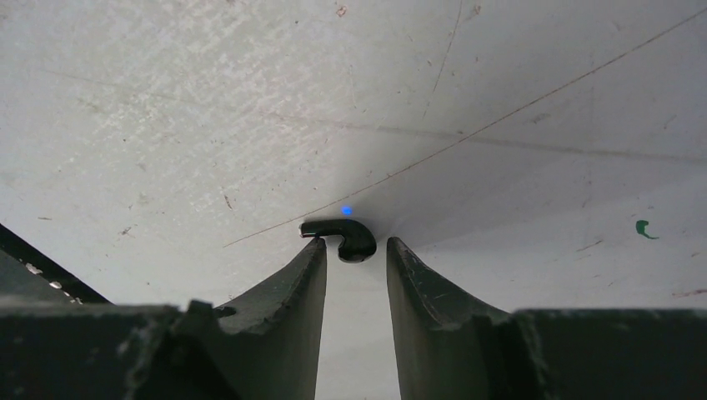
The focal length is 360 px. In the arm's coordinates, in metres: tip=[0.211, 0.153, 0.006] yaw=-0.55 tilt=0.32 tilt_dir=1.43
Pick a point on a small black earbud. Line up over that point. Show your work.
Small black earbud: at (357, 247)
Spot straight below the gripper: (354, 243)
Offset right in the image ≈ 0.002 m
Offset up in the image ≈ -0.001 m
Image right, in the arm's axes = (cos(yaw), sin(yaw)) = (cos(-0.55), sin(-0.55)) = (0.853, -0.523)
Image up, in the arm's axes = (-sin(yaw), cos(yaw)) = (0.523, 0.853)
Move = offset right * image right + offset up * image up = 0.002 * (0.853, -0.523) + (-0.001) * (0.523, 0.853) = (0.001, -0.002) m
Goal = tip + move = (0.211, 0.153) + (0.001, -0.002) = (0.212, 0.151) m
Distance to move = sqrt(0.001^2 + (-0.002)^2) = 0.002 m
Lined up already (within 0.02 m)? 0.002 < 0.02, so yes
